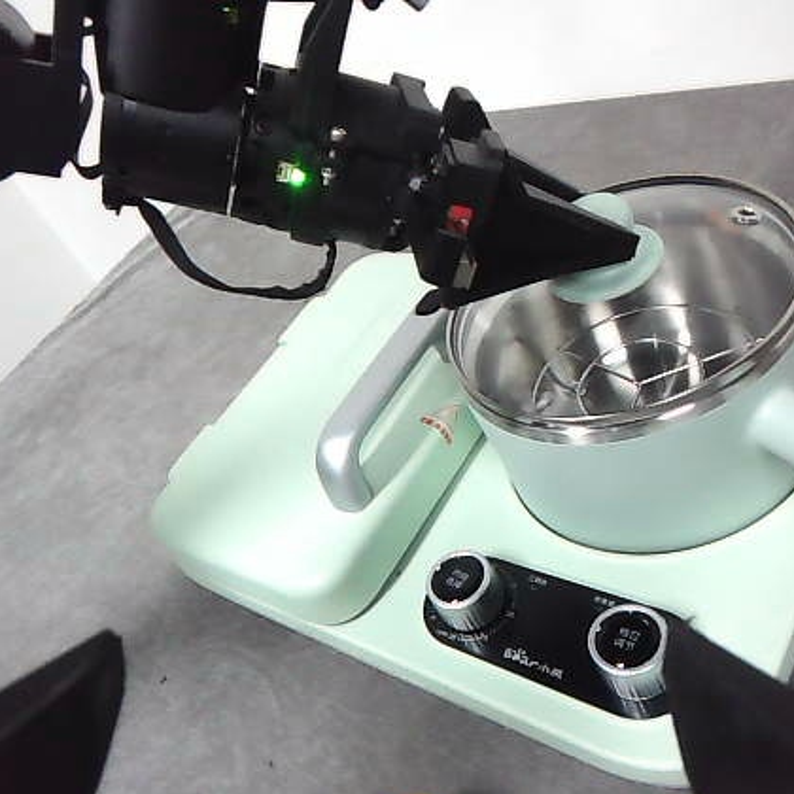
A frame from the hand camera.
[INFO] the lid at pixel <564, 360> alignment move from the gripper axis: right 7.6 cm and down 2.8 cm
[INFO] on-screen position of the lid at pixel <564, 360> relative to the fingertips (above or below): above
